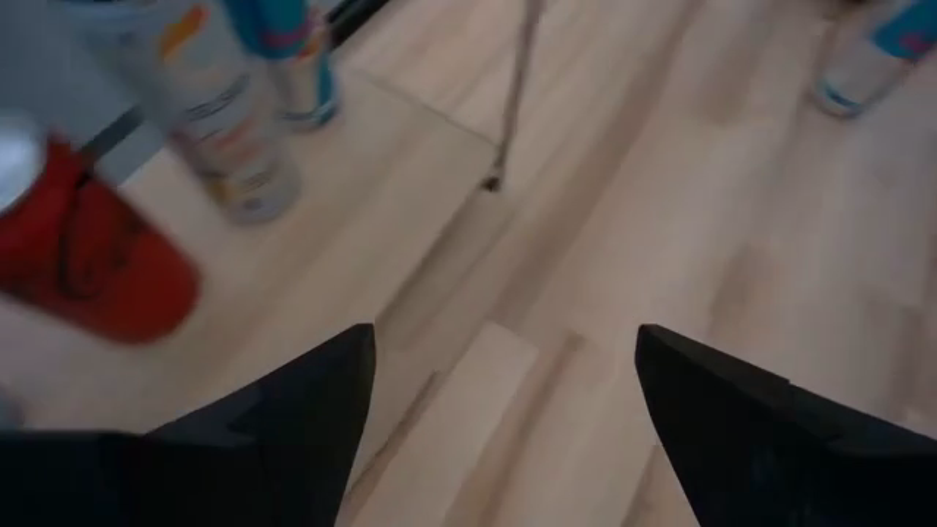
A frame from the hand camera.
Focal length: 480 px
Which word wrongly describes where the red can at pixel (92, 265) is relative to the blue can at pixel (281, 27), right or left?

right

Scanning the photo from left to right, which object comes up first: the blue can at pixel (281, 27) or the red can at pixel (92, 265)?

the red can

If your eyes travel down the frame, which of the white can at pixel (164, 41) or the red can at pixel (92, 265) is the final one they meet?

the red can

